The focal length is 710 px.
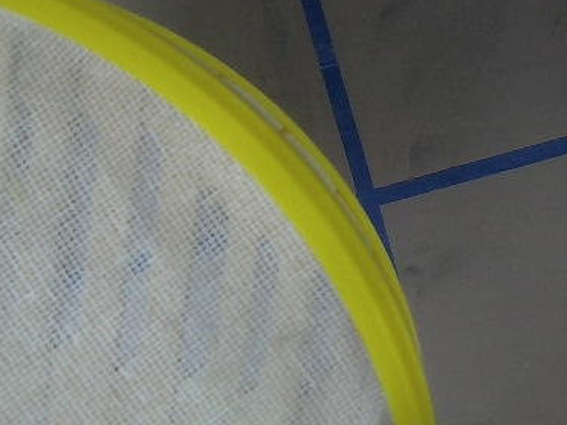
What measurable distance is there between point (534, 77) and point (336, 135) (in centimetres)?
11.2

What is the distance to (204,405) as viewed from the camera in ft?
0.523

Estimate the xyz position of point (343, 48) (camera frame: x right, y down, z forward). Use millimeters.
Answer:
(32, -89, 379)

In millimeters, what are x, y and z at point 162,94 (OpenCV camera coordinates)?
(-19, -19, 118)

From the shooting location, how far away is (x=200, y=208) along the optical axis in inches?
5.91

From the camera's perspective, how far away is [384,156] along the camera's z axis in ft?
1.276

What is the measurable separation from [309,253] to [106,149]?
0.047 meters

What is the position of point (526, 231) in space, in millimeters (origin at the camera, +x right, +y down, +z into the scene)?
(138, 11, 389)

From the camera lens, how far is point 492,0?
0.365m

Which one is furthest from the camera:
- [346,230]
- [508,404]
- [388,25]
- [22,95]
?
[508,404]

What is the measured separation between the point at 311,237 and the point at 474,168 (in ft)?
0.940

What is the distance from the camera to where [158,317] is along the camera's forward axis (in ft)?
0.519

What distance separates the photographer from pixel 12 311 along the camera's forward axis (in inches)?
6.46

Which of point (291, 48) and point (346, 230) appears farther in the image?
point (291, 48)

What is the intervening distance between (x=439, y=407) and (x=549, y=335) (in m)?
0.079

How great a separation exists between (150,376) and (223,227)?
0.127 feet

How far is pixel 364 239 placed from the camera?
0.397 ft

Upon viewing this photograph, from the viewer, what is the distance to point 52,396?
0.166m

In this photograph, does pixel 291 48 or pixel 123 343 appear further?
pixel 291 48

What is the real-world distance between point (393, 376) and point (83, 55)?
8.7 centimetres

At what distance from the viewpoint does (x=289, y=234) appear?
0.147 meters

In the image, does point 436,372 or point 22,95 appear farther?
point 436,372

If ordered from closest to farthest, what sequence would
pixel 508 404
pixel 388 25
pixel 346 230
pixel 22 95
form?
pixel 346 230 < pixel 22 95 < pixel 388 25 < pixel 508 404
